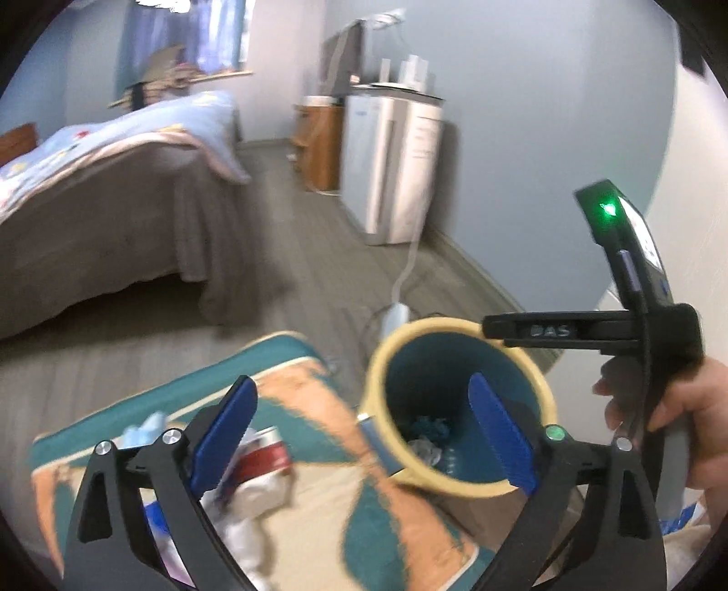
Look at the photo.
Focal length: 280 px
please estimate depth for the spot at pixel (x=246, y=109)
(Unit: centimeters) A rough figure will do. Roughly 225 centimeters from the viewpoint.
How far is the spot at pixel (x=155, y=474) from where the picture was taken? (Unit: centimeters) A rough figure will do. Estimated at 5 centimeters.
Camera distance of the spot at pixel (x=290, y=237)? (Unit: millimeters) Roughly 1079 millimeters.
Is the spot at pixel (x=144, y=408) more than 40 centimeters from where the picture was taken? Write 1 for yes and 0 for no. 0
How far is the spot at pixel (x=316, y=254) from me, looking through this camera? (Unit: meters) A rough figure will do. The camera is 0.99 meters from the spot at pixel (x=316, y=254).
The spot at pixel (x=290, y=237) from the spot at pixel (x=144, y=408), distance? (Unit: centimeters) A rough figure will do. That's roughly 92 centimeters.
